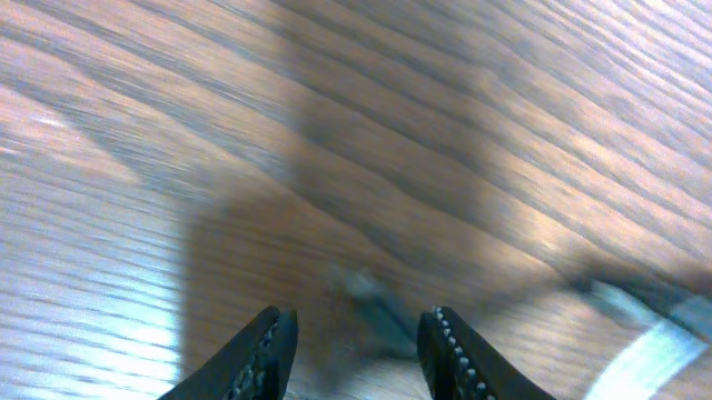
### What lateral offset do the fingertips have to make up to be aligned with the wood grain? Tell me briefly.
Something like 0.032 m right.

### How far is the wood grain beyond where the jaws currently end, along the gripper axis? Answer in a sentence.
I'd say 0.043 m.

